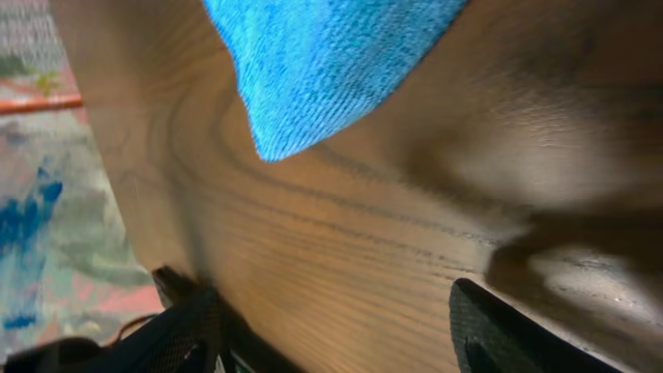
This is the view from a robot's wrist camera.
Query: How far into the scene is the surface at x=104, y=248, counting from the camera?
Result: 976mm
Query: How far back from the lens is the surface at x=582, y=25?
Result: 65mm
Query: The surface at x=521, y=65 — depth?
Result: 75mm
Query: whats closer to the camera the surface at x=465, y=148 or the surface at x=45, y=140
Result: the surface at x=465, y=148
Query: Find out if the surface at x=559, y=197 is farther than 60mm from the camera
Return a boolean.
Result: true
